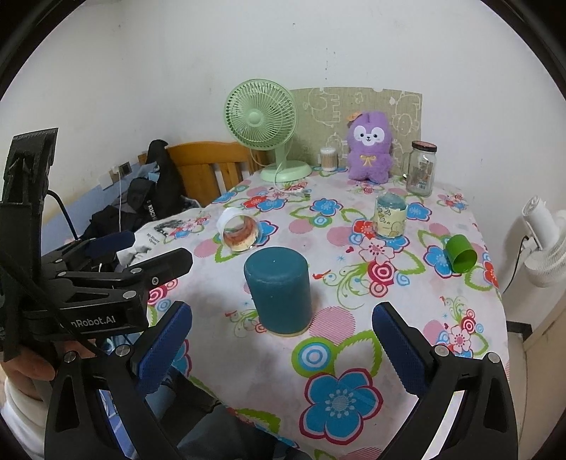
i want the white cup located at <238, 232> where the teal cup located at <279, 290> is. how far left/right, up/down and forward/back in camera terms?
right 3.5 in / down 2.6 in / back 10.3 in
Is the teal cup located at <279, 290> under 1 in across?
no
